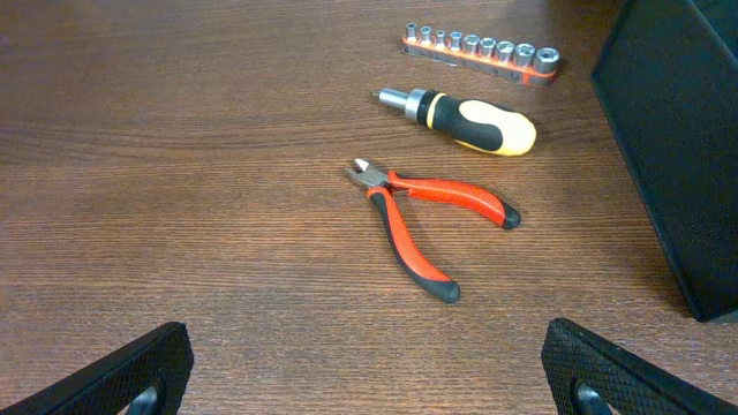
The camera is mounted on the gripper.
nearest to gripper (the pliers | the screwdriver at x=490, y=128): The pliers.
